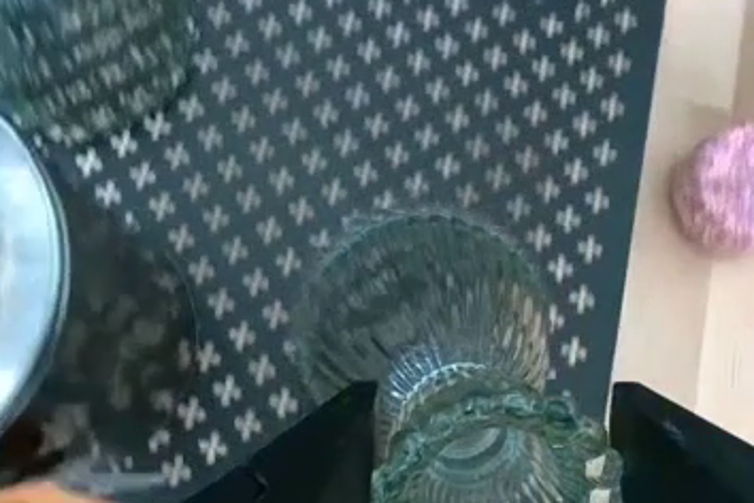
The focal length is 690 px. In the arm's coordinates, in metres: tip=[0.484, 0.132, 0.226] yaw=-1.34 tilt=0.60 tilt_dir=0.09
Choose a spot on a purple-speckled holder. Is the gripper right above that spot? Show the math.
Purple-speckled holder: at (746, 180)
Where the gripper would land: (491, 412)
Offset right in the picture ~ 0.160 m
Offset up in the picture ~ 0.125 m
Picture right, in the arm's axes = (cos(yaw), sin(yaw)) = (cos(-1.34), sin(-1.34)) = (0.229, -0.973)
Picture up, in the arm's axes = (-sin(yaw), cos(yaw)) = (0.973, 0.229)
Move = offset right * picture right + offset up * picture up = 0.160 * (0.229, -0.973) + 0.125 * (0.973, 0.229) = (0.158, -0.127) m
New position = tip + move = (0.484, 0.132) + (0.158, -0.127) = (0.642, 0.005) m
Distance to move = sqrt(0.158**2 + (-0.127)**2) = 0.203 m
Lined up (within 0.02 m)? 0.203 >= 0.02, so no
